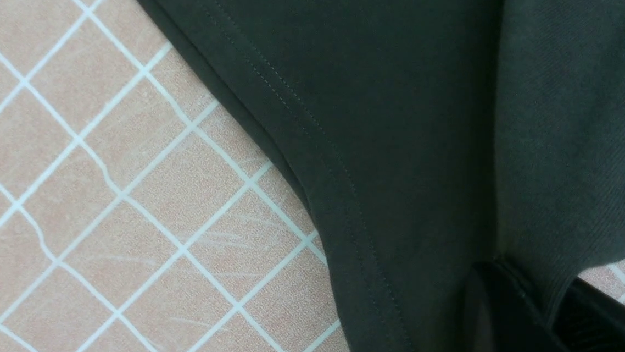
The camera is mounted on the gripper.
Which object lies further away from the lens, the surface at [458, 210] or the surface at [62, 124]? Reply in plain English. -> Comparing the surface at [62, 124] and the surface at [458, 210], the more distant object is the surface at [62, 124].
Could you estimate how far the surface at [306, 19] is from the camera? Reply in plain English. -> Measured from the camera, the surface at [306, 19] is 22.2 cm away.
i need the depth for the surface at [33, 185]
Reply in plain English. -> The surface at [33, 185] lies at roughly 25.5 cm from the camera.
What is the distance between the camera and the surface at [303, 149]? Reply in plain English. -> The camera is separated from the surface at [303, 149] by 22.4 cm.
From this vantage point, how far off is the surface at [127, 258]? Reply in plain English. -> The depth at the surface at [127, 258] is 25.1 cm.
I'd like the distance from the camera to the surface at [284, 351]. Reply in plain English. -> Relative to the camera, the surface at [284, 351] sits at a depth of 24.5 cm.
